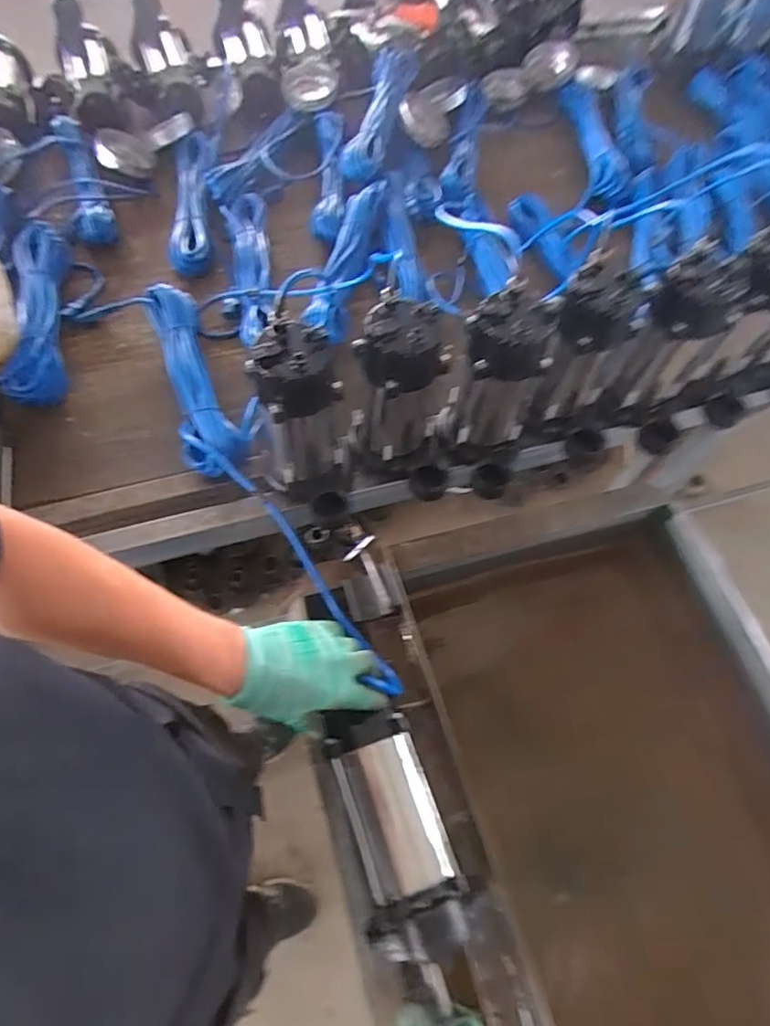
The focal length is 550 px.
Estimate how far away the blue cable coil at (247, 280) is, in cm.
92.3
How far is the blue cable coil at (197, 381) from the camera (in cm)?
82.3
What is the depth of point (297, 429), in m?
0.612
